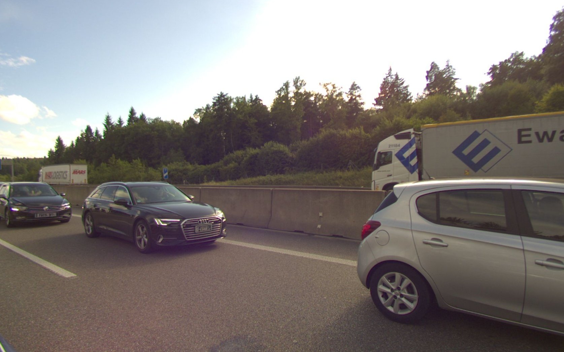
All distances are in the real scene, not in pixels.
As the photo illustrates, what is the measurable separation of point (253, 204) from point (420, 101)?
200 feet

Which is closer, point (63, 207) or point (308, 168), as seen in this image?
point (63, 207)

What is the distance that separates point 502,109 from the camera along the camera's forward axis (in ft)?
159

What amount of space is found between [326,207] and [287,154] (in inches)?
1516

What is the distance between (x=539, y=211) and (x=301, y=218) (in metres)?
6.70

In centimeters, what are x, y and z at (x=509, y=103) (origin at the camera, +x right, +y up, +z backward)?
(3213, 1003, -4941)

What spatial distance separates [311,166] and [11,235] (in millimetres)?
36528

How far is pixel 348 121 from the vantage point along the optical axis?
66.5m

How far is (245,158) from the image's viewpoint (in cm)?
5768

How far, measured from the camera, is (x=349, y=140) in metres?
39.8

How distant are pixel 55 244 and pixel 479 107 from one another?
5709 centimetres

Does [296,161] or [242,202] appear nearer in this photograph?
[242,202]

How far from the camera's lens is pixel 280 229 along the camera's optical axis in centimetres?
964

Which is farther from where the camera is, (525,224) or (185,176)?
(185,176)

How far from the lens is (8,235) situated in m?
9.12

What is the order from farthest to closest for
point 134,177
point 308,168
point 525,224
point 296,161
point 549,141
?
1. point 134,177
2. point 296,161
3. point 308,168
4. point 549,141
5. point 525,224

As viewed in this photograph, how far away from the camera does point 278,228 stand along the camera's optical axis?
9685 mm

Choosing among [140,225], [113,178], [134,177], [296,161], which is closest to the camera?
[140,225]

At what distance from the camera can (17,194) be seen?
12.9 meters

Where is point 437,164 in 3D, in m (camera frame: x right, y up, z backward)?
(7.85, 0.56, -17.48)

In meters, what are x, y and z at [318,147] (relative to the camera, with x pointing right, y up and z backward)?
(4.62, 3.52, -43.28)

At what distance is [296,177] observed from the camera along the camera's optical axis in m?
38.6

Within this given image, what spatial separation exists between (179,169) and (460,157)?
5521cm
